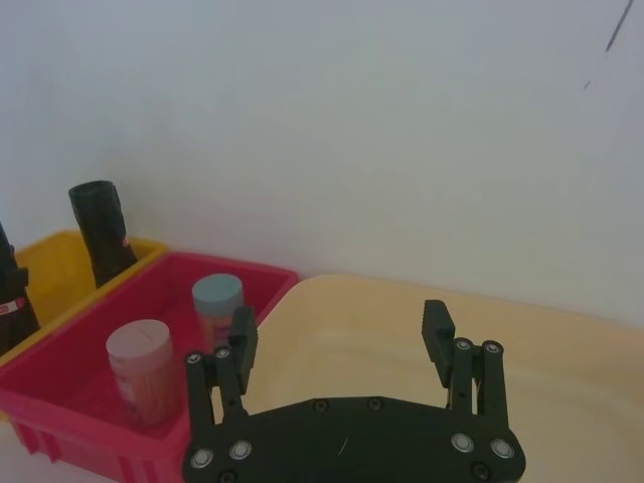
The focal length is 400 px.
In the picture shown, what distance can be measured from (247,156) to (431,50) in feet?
0.693

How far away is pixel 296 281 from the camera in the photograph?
43.8cm

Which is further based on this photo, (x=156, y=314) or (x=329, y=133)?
(x=156, y=314)

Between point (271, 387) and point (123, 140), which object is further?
point (123, 140)

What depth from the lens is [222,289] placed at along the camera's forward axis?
0.393m

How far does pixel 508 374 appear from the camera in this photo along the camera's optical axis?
0.391 m

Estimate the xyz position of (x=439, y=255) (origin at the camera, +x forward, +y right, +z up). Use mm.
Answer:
(405, 119, -15)

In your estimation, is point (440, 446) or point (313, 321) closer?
point (440, 446)

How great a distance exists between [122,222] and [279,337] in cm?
23.4

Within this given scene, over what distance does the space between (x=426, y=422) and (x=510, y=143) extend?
0.961ft

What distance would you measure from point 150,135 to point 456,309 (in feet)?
1.279

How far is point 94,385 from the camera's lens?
38.2 cm

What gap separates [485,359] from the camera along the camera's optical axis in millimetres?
143

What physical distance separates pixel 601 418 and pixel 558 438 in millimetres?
51

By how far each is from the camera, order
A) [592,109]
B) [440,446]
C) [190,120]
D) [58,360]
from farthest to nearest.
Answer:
[190,120] → [58,360] → [592,109] → [440,446]

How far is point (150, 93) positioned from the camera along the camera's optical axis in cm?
43.3

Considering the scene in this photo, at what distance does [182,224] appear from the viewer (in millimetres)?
497

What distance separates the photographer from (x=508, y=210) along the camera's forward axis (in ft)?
1.187

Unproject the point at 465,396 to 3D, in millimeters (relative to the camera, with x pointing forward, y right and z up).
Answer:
(132, 48, -52)

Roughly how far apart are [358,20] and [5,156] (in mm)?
527

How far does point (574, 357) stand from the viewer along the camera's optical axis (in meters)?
0.381

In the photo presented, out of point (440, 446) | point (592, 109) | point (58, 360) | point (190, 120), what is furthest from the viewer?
point (190, 120)

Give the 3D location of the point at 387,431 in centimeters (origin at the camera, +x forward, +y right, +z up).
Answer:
(10.8, 1.8, -5.2)
